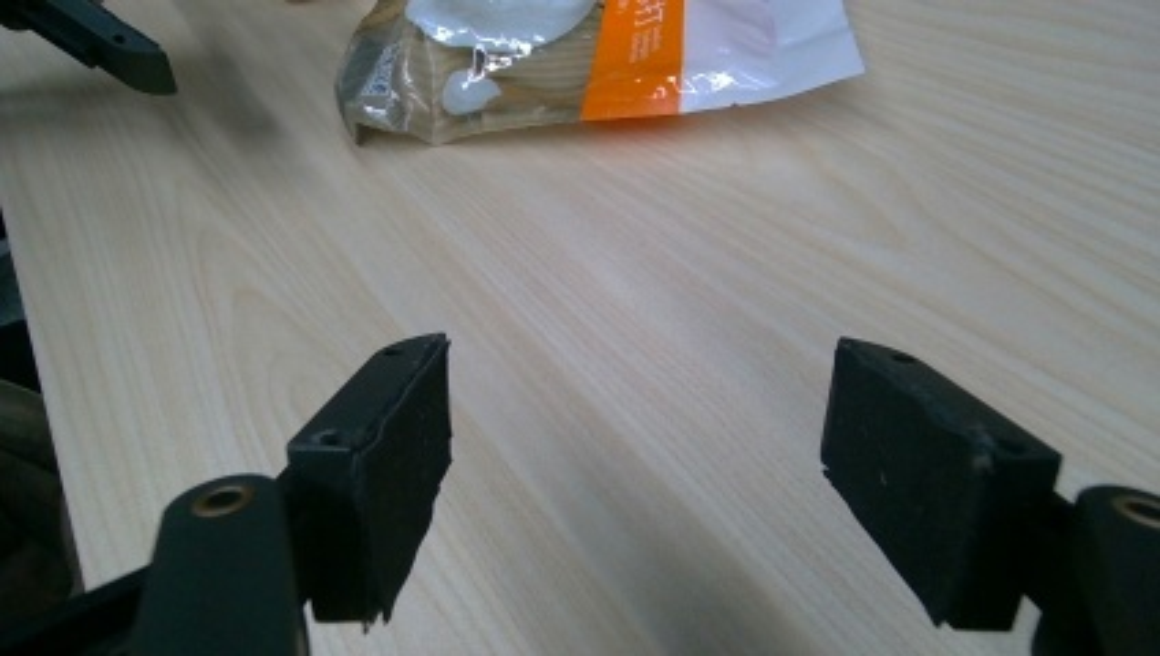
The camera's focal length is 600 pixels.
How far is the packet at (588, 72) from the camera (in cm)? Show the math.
True size: about 20.8 cm
Edge pixels: (340, 72), (860, 72)
Size in the image = 860 - 340 = 520 px
Depth = focal length * true size / size in the image = 600 * 20.8 / 520 = 24.0 cm
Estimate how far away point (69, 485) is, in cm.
17.8
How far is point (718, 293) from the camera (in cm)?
18.0
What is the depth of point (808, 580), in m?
0.133
